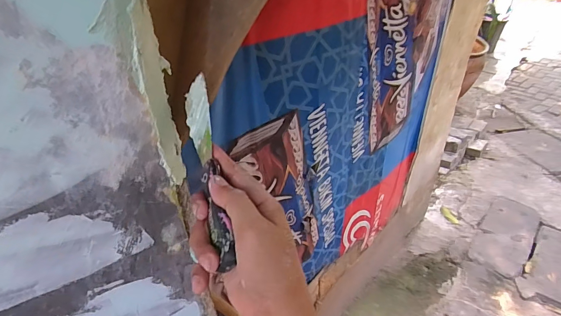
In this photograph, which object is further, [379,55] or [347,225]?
[347,225]

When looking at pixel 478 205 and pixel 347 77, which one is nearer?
pixel 347 77

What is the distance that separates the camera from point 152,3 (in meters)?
0.543

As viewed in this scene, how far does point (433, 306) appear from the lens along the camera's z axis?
1737 mm

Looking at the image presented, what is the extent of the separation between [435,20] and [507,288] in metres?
1.475

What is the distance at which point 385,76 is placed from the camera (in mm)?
1104

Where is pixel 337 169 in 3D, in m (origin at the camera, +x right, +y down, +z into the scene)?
(0.185, 0.036, 1.124)

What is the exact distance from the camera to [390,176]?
1523 mm

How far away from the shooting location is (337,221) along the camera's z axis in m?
1.288

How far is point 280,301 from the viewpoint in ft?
0.816

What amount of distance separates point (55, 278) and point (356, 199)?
1116 millimetres

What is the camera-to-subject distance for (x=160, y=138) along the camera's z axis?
340 mm

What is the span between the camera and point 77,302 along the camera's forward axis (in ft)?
1.205

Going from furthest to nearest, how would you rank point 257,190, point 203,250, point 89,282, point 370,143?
point 370,143 → point 89,282 → point 257,190 → point 203,250

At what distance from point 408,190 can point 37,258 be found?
1.750 metres

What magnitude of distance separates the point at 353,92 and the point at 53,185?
0.859m

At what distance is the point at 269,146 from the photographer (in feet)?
2.796

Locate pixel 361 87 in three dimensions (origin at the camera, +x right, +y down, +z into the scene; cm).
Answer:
(24.8, -21.5, 104.7)

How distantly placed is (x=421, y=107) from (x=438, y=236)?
94.4 centimetres

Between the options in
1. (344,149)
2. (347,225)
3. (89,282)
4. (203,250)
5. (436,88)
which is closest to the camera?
(203,250)

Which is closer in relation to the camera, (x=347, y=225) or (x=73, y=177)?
(x=73, y=177)

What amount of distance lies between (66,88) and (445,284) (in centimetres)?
202.8

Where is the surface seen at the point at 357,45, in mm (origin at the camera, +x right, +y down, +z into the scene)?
(210, -306, 934)
